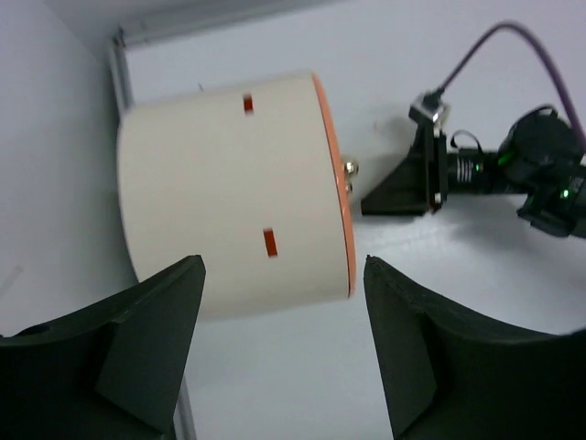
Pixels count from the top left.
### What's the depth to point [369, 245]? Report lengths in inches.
approx. 20.1 in

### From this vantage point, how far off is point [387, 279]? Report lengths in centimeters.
approx. 11.5 cm

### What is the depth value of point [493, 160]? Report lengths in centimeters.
approx. 41.6 cm

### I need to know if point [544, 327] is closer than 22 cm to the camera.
no

